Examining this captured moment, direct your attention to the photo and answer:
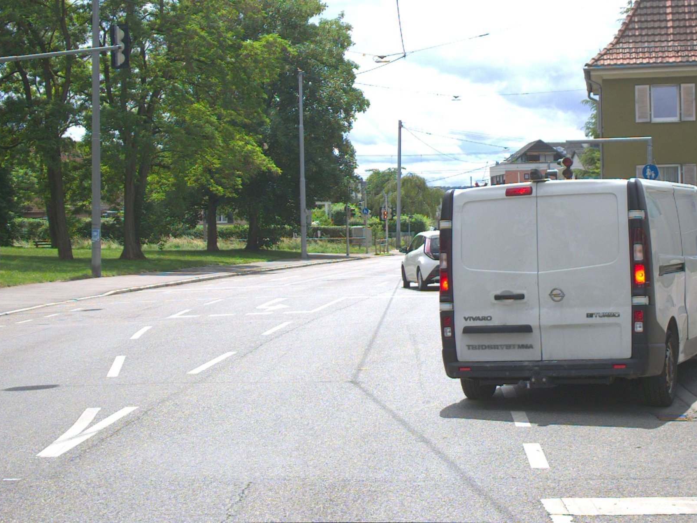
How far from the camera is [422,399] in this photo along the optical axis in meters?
13.4

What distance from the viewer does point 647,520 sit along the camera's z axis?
797cm

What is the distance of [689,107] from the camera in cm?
5121

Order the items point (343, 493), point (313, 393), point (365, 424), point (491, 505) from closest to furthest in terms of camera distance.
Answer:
point (491, 505) → point (343, 493) → point (365, 424) → point (313, 393)

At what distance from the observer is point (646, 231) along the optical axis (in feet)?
39.2

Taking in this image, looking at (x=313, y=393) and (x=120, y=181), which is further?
(x=120, y=181)

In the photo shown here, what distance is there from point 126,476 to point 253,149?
55987mm

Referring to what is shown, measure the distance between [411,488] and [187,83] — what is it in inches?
2163

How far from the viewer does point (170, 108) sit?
67507mm

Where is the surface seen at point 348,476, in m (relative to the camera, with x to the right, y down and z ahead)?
(0.00, 1.35, 9.46)

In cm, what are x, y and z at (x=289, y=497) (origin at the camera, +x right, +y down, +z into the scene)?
(-35, 139, 882)

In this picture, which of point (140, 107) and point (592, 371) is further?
point (140, 107)

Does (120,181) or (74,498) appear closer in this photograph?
(74,498)

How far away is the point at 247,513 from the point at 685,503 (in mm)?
2482

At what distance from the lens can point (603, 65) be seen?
5114 centimetres

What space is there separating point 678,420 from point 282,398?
3717mm

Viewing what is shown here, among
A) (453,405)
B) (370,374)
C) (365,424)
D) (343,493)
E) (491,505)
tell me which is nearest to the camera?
(491,505)

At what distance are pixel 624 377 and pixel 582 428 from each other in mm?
641

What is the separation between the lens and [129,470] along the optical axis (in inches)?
379

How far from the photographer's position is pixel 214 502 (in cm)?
850

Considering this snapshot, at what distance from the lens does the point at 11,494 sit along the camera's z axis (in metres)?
8.84

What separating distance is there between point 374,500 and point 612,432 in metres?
3.20

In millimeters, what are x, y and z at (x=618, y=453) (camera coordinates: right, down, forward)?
(1843, 1303, 10183)
